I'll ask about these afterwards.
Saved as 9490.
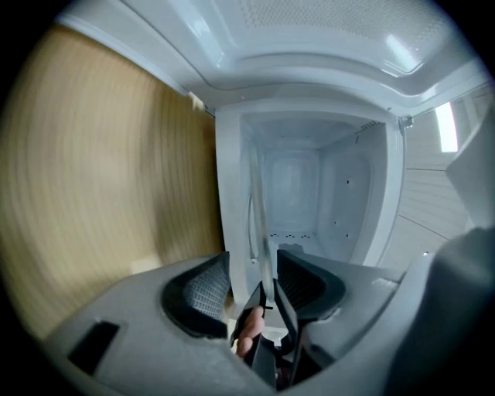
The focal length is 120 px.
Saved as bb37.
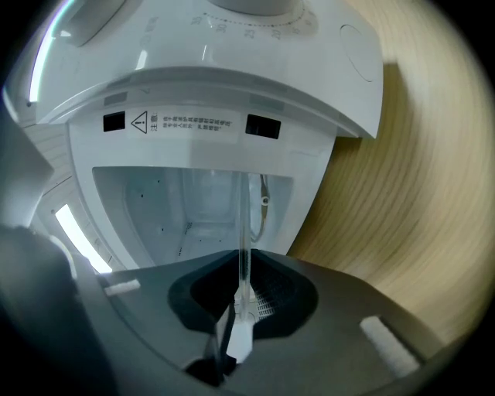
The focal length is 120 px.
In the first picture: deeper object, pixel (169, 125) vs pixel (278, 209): pixel (278, 209)
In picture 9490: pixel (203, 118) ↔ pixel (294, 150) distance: 30cm
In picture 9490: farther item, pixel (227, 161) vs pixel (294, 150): pixel (294, 150)
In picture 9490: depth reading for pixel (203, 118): 13cm
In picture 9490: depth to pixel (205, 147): 14cm
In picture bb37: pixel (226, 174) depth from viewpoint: 34cm
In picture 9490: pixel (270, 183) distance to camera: 39cm
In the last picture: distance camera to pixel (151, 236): 18cm
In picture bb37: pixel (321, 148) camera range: 8cm
